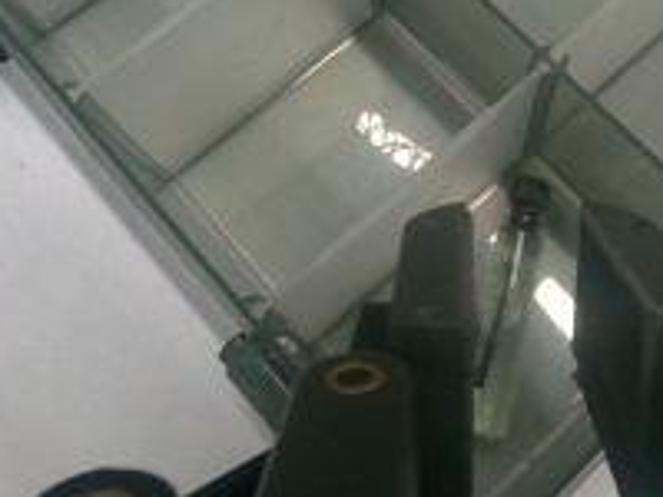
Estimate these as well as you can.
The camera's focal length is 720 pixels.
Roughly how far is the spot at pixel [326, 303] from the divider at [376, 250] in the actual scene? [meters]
0.013 m
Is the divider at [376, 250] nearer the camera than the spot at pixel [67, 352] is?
yes
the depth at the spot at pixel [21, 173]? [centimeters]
17.1 cm
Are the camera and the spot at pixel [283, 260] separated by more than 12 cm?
yes
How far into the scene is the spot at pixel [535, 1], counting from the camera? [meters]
0.161 m
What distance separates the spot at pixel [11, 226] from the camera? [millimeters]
168 mm
